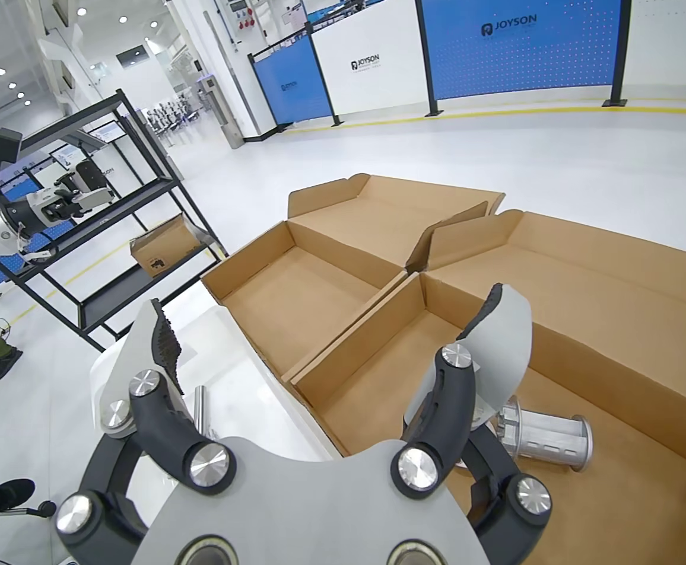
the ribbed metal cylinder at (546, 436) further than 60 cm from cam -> no
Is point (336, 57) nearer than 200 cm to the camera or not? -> no
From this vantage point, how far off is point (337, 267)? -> 54.6 cm or so.
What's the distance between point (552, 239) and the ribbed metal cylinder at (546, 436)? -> Looks like 29.5 cm.
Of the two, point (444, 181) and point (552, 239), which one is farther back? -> Point (444, 181) is more distant.
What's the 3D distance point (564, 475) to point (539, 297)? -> About 16.6 cm.
